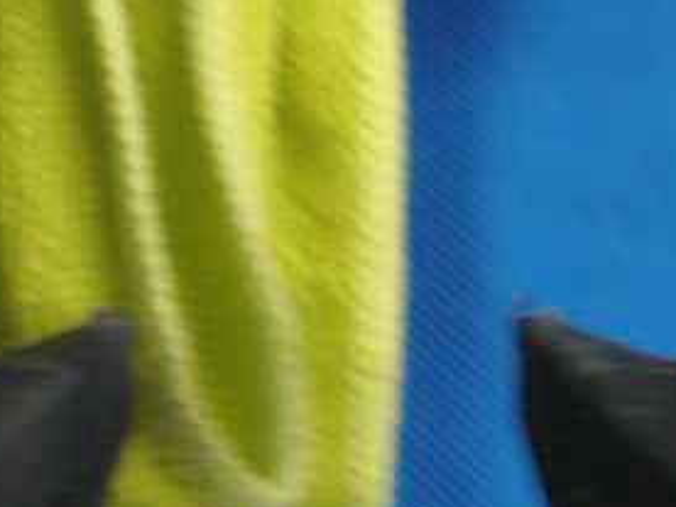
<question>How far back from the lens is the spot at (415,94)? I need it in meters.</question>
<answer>0.217 m.</answer>
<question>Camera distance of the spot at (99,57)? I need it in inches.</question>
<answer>7.1 in.</answer>
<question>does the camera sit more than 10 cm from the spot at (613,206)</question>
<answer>Yes.</answer>
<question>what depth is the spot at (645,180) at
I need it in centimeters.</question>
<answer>22.2 cm.</answer>
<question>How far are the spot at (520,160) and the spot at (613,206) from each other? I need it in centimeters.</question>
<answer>1.5 cm.</answer>
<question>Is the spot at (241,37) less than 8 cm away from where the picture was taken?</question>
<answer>No.</answer>
